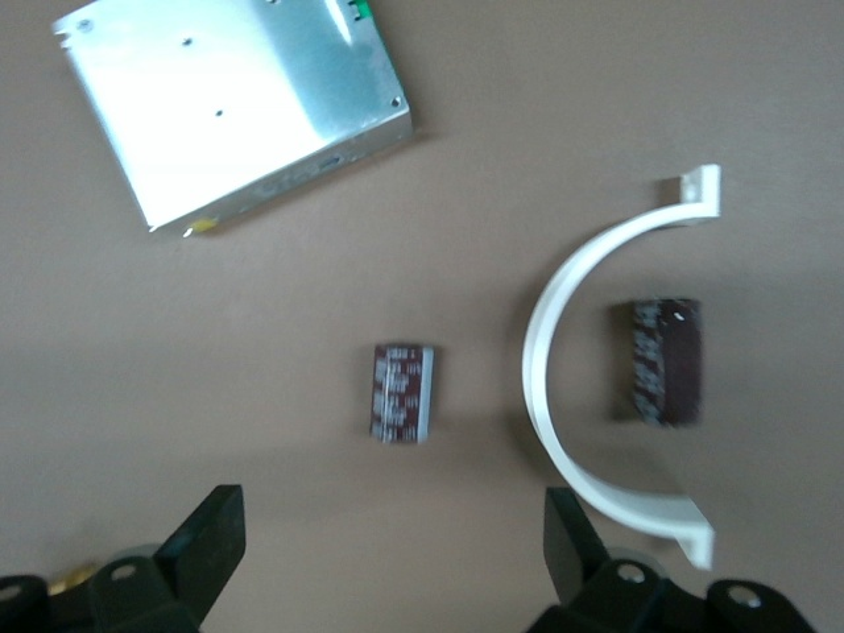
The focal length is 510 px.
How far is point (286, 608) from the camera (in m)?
0.288
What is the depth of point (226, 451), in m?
0.280
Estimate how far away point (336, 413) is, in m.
0.277
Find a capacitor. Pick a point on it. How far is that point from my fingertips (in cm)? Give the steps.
Where the fingertips would meet: at (394, 515), depth ~ 16.4 cm
Capacitor: at (402, 394), depth ~ 25.1 cm
Ahead = object depth - fingertip depth = 25.1 - 16.4 = 8.7 cm
Right of the fingertips ~ -0.1 cm
Down from the fingertips ~ -2.6 cm
Straight-line distance = sqrt(ahead**2 + right**2 + down**2) = sqrt(8.7**2 + (-0.1)**2 + (-2.6)**2) = 9.1 cm
